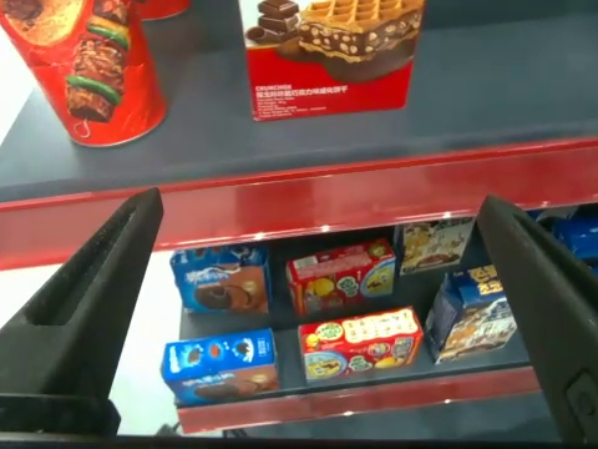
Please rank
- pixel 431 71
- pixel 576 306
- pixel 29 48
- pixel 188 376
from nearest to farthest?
1. pixel 576 306
2. pixel 29 48
3. pixel 431 71
4. pixel 188 376

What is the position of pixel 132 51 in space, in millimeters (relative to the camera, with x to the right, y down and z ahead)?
(-94, -97, 226)

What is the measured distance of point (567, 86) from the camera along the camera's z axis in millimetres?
273

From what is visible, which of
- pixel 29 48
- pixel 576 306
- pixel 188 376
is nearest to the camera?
pixel 576 306

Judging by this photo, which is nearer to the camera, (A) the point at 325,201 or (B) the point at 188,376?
(A) the point at 325,201

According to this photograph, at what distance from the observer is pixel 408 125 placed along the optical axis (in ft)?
0.822

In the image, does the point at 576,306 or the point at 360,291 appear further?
the point at 360,291

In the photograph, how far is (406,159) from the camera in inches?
9.30

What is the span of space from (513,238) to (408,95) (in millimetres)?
187

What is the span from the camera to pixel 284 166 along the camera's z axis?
0.782 feet

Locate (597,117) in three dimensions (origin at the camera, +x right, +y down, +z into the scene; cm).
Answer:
(18.0, -6.4, 24.9)

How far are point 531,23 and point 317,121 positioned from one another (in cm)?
21.6

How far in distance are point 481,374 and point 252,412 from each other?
0.308 metres

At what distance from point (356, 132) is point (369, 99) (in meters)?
0.025

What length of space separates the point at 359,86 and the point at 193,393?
422 millimetres

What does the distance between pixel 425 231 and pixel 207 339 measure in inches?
12.87

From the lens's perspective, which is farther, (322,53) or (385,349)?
(385,349)

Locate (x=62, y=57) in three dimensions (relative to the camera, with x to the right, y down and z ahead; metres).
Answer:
(-0.126, -0.089, 0.212)

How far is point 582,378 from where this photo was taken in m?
0.081

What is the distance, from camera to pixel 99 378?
8.6 centimetres

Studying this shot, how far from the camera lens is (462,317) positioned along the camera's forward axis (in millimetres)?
468

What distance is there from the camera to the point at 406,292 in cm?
61.4

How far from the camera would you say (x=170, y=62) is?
0.318 metres
